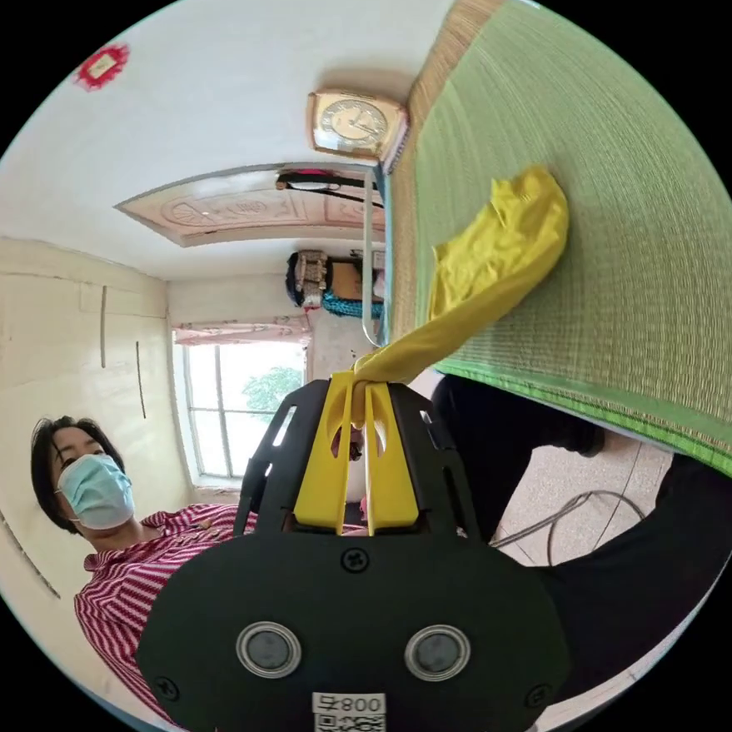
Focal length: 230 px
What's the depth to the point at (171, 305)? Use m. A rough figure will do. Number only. 2.52
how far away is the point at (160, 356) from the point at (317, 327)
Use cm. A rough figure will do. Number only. 227
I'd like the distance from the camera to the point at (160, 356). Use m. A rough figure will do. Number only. 2.46
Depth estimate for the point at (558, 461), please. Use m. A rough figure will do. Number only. 0.65
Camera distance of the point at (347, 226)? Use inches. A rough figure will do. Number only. 71
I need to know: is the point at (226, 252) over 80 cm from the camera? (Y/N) Y.
